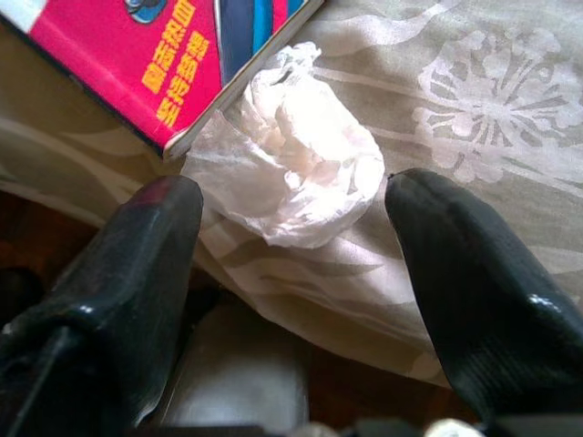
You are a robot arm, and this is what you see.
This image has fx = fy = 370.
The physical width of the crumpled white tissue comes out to 5.2 cm.
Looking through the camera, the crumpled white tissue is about 11.1 cm away.
